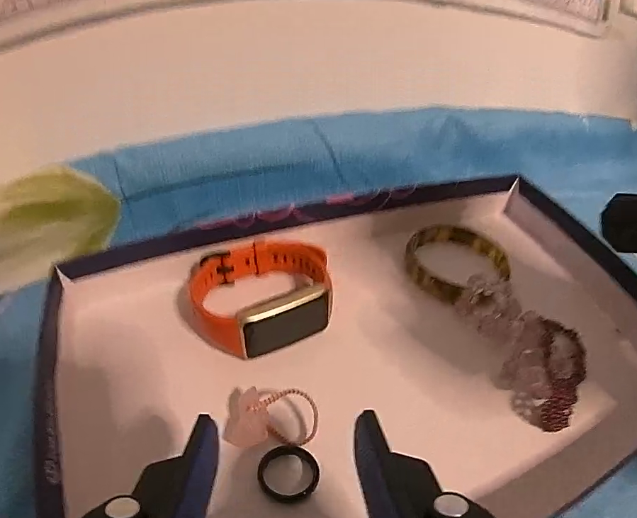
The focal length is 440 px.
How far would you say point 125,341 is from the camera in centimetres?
18.9

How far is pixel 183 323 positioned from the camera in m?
0.200

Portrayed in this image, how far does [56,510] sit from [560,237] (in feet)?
0.991

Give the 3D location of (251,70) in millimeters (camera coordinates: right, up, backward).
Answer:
(-43, 129, -275)

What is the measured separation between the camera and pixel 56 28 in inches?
8.08

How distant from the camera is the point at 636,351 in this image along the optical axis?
197mm

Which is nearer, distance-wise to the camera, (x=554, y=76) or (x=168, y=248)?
(x=168, y=248)

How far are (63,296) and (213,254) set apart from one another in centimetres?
8.0

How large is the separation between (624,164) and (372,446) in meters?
0.524

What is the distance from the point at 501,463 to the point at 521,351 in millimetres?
55

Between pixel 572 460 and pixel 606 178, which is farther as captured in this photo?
pixel 606 178

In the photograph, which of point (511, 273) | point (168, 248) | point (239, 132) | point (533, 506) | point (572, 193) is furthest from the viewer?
point (572, 193)

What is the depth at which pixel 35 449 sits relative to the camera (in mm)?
114

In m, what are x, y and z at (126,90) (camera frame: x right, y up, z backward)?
(-0.121, 0.113, -0.249)

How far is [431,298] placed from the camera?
8.72 inches

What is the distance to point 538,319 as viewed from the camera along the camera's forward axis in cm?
19.4

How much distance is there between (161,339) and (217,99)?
0.170 m

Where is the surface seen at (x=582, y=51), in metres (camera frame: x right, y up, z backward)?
(0.281, 0.228, -0.363)

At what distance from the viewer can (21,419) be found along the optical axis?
0.148 m

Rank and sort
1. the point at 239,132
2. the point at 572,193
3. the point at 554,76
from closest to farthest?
1. the point at 239,132
2. the point at 572,193
3. the point at 554,76

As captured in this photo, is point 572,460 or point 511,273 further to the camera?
point 511,273

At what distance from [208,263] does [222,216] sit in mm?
86

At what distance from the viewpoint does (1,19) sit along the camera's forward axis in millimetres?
184
